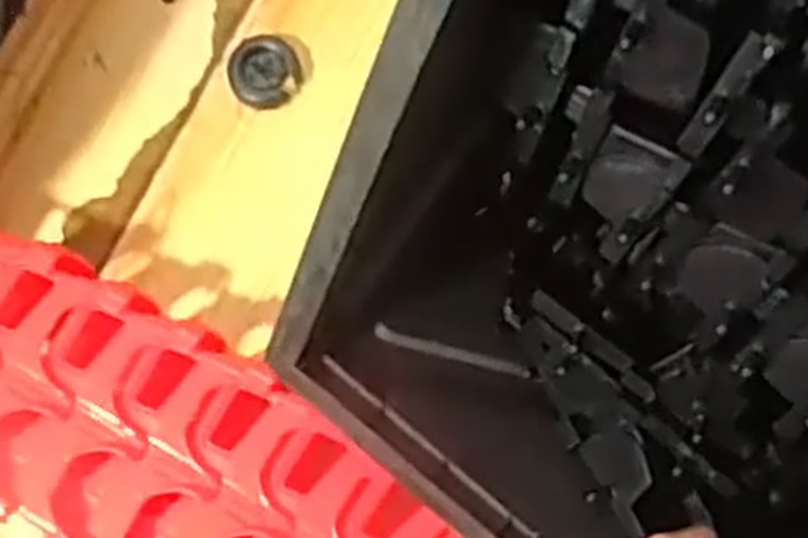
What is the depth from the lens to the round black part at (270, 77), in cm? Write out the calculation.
Opposite edges: (226, 72), (304, 72)
True size across the line of sight ≈ 5.1 cm
Size in pixels = 304 − 226 = 78 px
Focal length ≈ 1130 px
Distance from the camera = focal length × true size ÷ size in pixels = 1130 × 5.1 ÷ 78 = 73.9 cm
